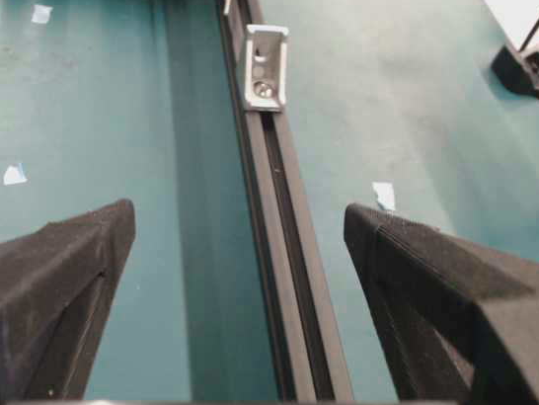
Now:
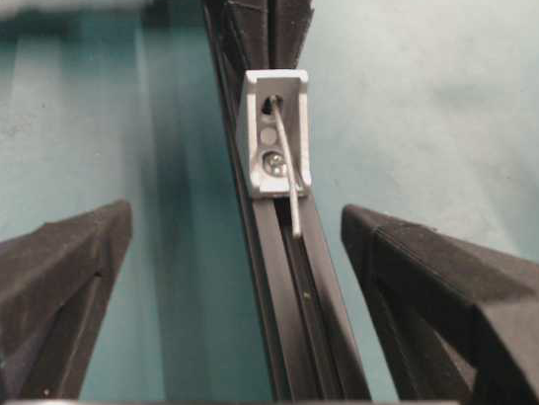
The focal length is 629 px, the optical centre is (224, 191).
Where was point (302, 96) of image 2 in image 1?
[283, 45]
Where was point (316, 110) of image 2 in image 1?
[293, 67]
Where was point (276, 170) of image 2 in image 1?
[262, 93]
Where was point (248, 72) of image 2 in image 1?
[248, 25]
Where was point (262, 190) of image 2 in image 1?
[252, 104]
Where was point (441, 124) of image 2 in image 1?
[386, 85]
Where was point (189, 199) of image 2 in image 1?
[197, 121]
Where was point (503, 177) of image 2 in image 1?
[426, 125]
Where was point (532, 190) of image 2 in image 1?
[446, 135]
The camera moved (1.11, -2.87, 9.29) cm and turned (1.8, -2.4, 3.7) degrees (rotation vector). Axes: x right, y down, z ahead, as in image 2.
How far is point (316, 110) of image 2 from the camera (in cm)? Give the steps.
Same point in image 1: (293, 67)
Lens distortion: small
With the camera's turn undone = (293, 67) rotated by (-1.8, 2.4, -3.7) degrees = (312, 82)
Disparity in y = 82 - 110 = -28 px
Pixels from centre = 82 - 191 = -109 px
Depth = (focal length × move down - pixels from centre × move ahead) / disparity = (629 × (-2.87) - (-109) × 9.29) / (-28) = (-1805.23 - (-1012.61)) / (-28) = -792.62 / (-28) = 28.3 cm
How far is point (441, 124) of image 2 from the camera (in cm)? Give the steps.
Same point in image 1: (386, 85)
Lens distortion: small
With the camera's turn undone = (386, 85) rotated by (-1.8, 2.4, -3.7) degrees = (407, 93)
Disparity in x = 407 - 441 = -34 px
Pixels from centre = 407 - 224 = 183 px
Depth = (focal length × move right - pixels from centre × move ahead) / disparity = (629 × 1.11 - 183 × 9.29) / (-34) = (698.19 - 1700.07) / (-34) = -1001.88 / (-34) = 29.5 cm
